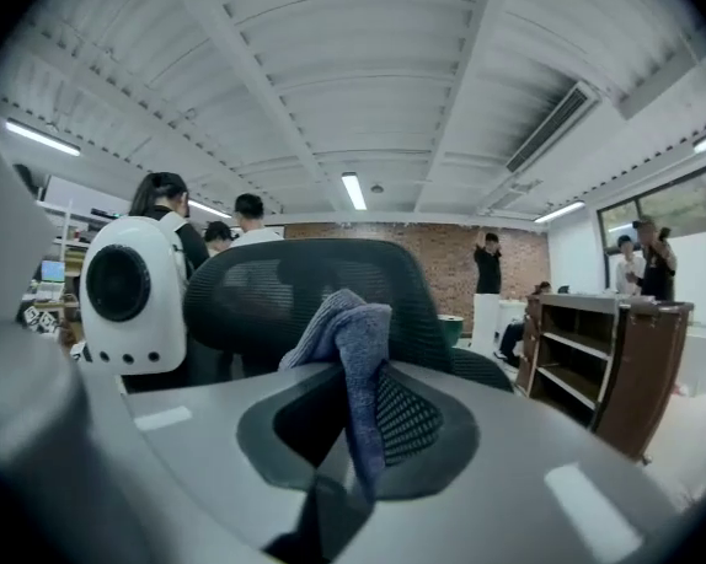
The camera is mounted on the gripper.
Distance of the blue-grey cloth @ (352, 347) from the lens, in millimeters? The camera is 94 mm from the blue-grey cloth @ (352, 347).
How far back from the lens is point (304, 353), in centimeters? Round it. Approximately 10 cm.
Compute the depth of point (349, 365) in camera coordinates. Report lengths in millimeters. About 93 mm.
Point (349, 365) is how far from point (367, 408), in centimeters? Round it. I'd say 3 cm.
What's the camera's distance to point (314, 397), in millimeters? It's about 74 mm away.
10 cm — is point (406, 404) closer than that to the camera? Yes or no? Yes.
